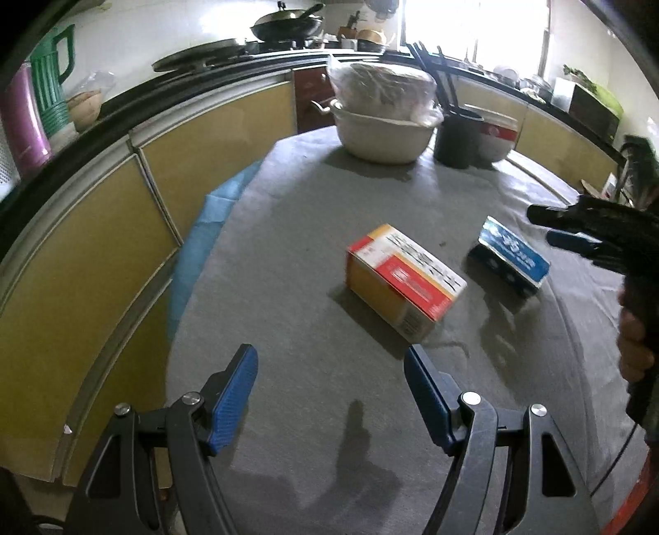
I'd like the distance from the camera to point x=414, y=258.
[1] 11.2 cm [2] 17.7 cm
[2]
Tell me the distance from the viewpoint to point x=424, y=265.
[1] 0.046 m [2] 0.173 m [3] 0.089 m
[2]
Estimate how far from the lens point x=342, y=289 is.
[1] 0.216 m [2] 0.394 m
[1]
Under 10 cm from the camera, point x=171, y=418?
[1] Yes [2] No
[1]
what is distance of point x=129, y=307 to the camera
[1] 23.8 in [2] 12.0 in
[2]
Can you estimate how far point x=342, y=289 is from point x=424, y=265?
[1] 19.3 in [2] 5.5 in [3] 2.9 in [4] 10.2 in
[3]
